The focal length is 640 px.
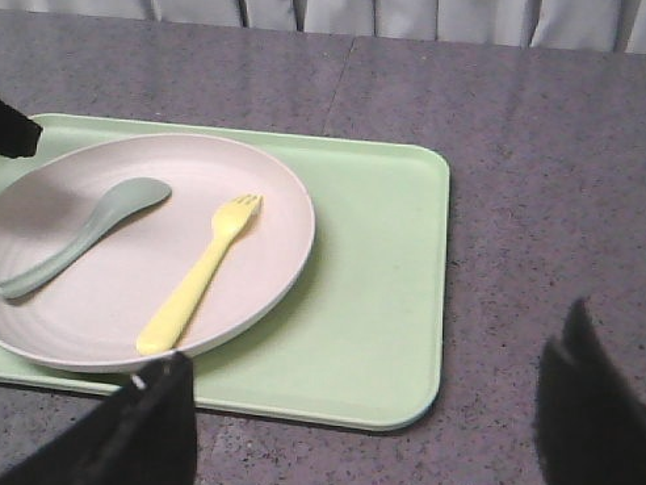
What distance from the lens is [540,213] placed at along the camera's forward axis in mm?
488

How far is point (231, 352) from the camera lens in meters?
0.390

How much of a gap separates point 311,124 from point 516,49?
26.9 centimetres

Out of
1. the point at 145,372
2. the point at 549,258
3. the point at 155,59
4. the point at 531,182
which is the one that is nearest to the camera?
the point at 145,372

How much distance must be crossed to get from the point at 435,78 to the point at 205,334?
385 mm

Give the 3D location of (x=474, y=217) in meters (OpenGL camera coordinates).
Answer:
(0.115, 0.019, -0.486)

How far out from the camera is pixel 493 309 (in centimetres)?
41.7

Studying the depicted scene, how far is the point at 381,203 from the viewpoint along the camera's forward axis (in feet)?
1.616

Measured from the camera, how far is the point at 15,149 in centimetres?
42.2

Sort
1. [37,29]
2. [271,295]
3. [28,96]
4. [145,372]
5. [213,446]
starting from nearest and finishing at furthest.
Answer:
1. [145,372]
2. [213,446]
3. [271,295]
4. [28,96]
5. [37,29]

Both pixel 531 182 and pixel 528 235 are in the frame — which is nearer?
pixel 528 235

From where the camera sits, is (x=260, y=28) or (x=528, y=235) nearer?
(x=528, y=235)

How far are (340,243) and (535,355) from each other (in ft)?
0.494

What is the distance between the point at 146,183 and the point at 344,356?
0.211m

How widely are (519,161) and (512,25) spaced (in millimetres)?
244

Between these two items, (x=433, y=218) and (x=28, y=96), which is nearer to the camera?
(x=433, y=218)

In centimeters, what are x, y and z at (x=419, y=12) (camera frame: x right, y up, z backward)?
(10.7, 25.5, -71.1)

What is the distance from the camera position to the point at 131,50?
0.702 meters

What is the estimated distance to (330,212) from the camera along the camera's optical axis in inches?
19.11

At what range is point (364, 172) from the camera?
0.523m

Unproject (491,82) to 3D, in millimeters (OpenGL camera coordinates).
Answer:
(171, 162, -646)

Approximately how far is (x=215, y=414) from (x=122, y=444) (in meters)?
0.287

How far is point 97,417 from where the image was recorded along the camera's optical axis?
0.305 ft
